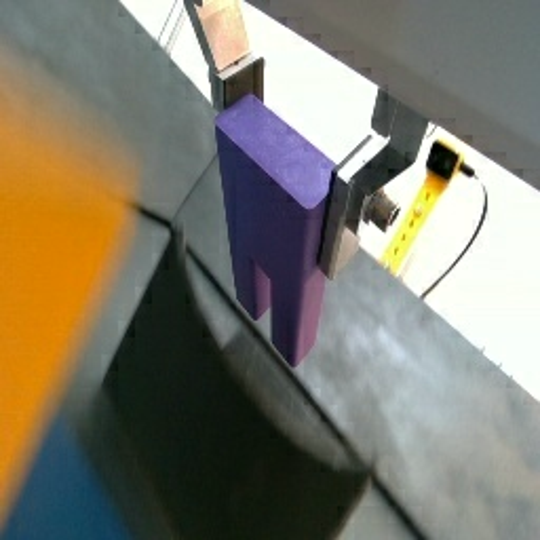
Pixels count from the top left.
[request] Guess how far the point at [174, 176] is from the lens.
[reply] about 50.2 cm
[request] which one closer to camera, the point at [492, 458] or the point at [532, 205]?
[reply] the point at [492, 458]
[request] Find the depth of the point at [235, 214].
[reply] about 15.2 cm
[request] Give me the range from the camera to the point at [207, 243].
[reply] about 46.9 cm
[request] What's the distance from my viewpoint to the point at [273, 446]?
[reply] about 12.3 cm
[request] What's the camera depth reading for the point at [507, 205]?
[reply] about 49.6 cm
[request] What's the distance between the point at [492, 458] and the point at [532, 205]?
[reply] about 31.6 cm
